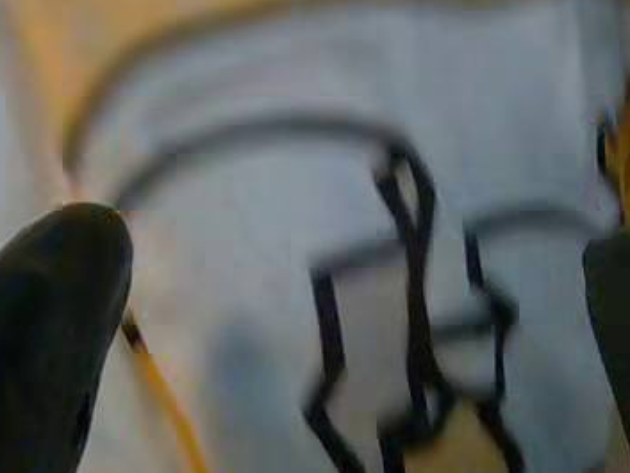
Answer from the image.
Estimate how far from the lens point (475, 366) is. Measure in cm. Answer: Looks like 19.1 centimetres.
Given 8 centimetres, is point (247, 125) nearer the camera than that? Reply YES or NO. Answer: NO.
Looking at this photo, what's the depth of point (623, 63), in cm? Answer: The camera is 25.6 centimetres from point (623, 63).
